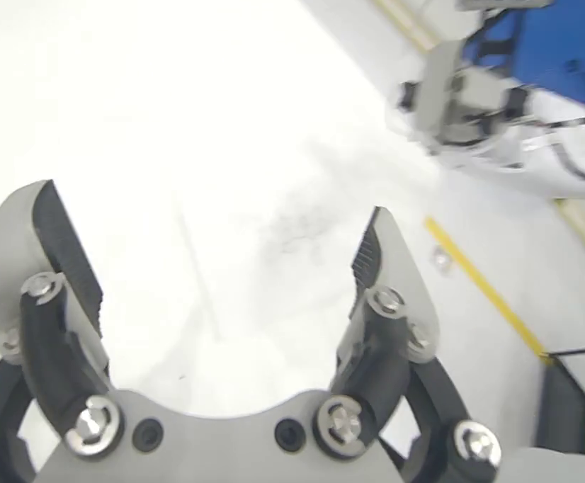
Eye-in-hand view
Could you estimate how far the point at (560, 424) is from the camera?
1924 mm.
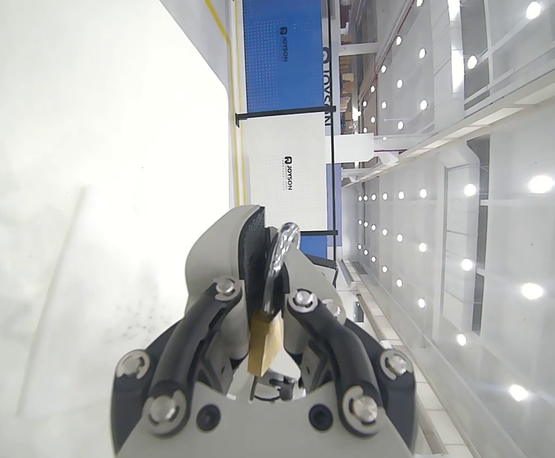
Could you estimate how far the point at (363, 193) is from the camera?
7369 mm.
